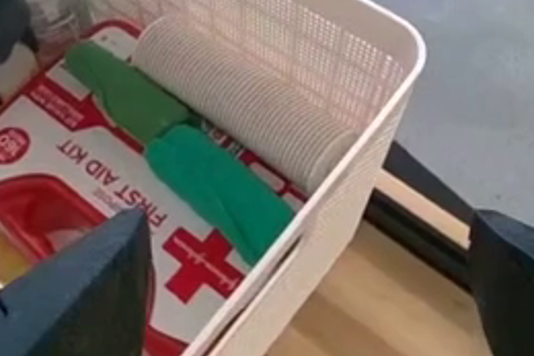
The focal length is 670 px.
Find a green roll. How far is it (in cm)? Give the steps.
Pixel: (210, 180)
Edge pixels: (196, 210), (241, 162)
Apparent size = √((241 - 196)² + (210 - 162)²) = 66 px
Actual size ≈ 4.1 cm
Depth = focal length · actual size / apparent size = 670 · 4.1 / 66 = 41.6 cm
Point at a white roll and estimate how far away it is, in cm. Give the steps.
Pixel: (247, 99)
Edge pixels: (220, 126), (262, 68)
Apparent size = √((262 - 220)² + (126 - 68)²) = 72 px
Actual size ≈ 4.7 cm
Depth = focal length · actual size / apparent size = 670 · 4.7 / 72 = 43.7 cm
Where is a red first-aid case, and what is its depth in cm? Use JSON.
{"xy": [60, 169], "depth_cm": 46.0}
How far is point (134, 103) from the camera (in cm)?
45.7
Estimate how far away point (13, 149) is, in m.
0.470
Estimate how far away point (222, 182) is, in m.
0.417
